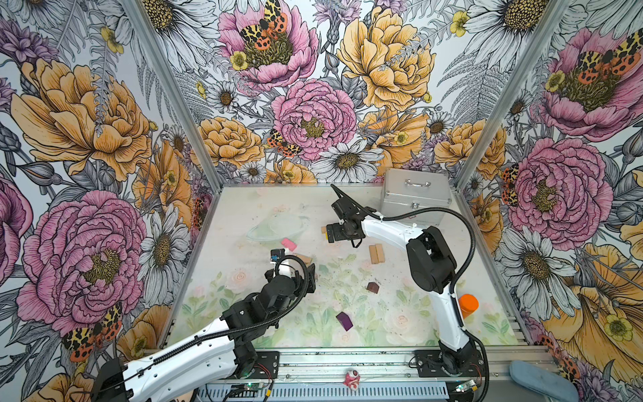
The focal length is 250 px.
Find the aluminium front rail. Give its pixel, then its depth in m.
(424, 371), 0.741 m
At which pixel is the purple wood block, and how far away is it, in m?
(344, 319), 0.830 m
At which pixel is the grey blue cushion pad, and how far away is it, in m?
(535, 378), 0.710 m
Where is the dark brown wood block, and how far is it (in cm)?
(372, 286), 89.8 cm
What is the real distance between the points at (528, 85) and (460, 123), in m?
0.233
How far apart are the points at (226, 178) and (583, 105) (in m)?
1.321
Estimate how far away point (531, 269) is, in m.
0.851
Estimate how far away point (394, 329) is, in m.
0.823
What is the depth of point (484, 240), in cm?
109.6
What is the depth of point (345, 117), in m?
1.007
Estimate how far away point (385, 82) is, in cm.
91.0
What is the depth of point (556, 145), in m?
0.751
